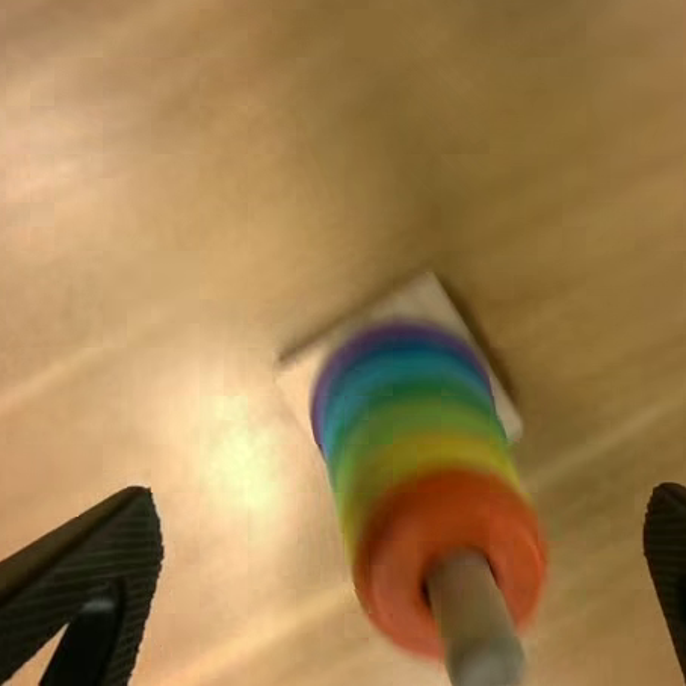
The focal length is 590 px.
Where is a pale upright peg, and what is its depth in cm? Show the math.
Pixel: (469, 602)
Endpoints: (441, 634), (509, 612)
Size in the image = √((509 − 441)² + (634 − 612)²) = 71 px
Actual size ≈ 1.3 cm
Distance = focal length × actual size / size in the image = 590 × 1.3 / 71 = 10.8 cm
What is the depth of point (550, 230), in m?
0.28
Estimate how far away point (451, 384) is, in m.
0.19
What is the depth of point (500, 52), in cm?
26.3
